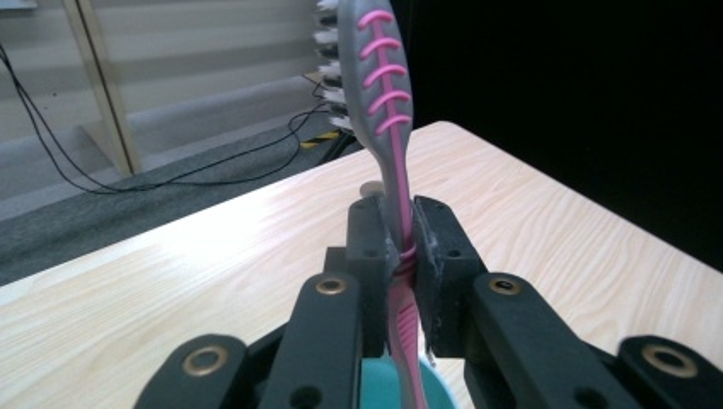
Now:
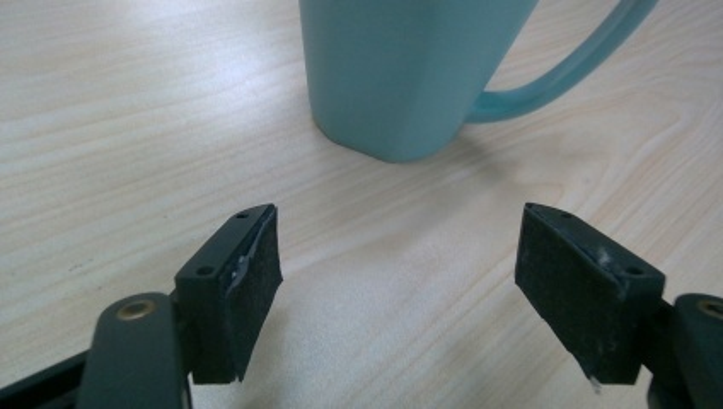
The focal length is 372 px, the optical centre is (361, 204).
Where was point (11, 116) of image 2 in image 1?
out of view
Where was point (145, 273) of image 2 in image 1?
out of view
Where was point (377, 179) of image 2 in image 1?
out of view
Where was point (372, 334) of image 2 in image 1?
out of view
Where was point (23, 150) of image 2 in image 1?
out of view
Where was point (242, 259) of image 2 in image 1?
on the gripper
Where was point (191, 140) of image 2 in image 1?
out of view
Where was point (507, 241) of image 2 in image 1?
out of view
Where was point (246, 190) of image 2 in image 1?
out of view
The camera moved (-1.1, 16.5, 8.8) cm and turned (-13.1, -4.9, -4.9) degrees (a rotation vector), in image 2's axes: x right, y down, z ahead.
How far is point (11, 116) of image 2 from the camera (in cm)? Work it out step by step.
Match in image 1: out of view, so can't triangulate
Depth ≈ 14.6 cm
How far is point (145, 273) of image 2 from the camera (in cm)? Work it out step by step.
Match in image 1: out of view, so can't triangulate
Depth ≈ 11.8 cm
